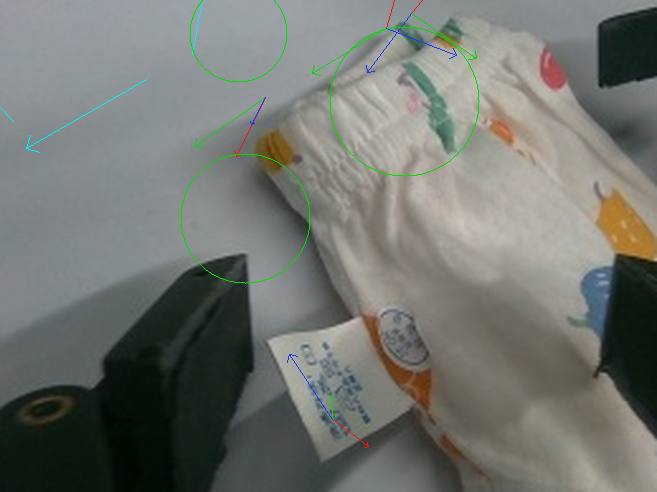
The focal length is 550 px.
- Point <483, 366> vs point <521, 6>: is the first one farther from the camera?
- No.
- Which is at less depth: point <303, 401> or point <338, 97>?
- Point <303, 401>.
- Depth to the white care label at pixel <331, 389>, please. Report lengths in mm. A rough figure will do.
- 96 mm.
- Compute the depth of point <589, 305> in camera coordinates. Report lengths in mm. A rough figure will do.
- 103 mm.
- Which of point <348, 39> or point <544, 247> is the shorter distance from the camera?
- Point <544, 247>.
